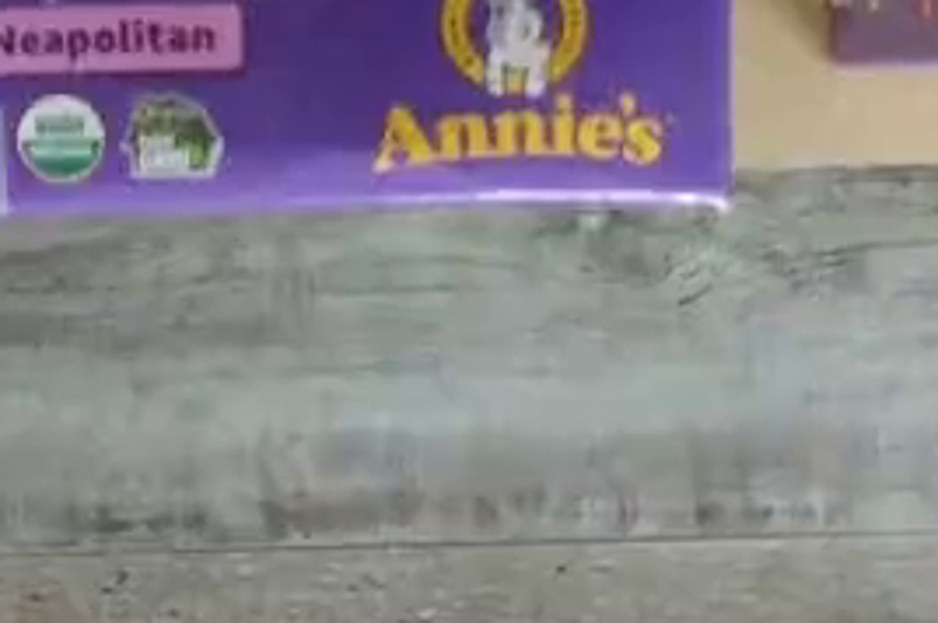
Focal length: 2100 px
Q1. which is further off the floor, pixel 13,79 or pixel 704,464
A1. Pixel 13,79

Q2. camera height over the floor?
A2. 50.2 centimeters

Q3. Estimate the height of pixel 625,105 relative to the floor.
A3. 27.2 centimeters

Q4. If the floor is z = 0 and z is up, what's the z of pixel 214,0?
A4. 27.4 centimeters

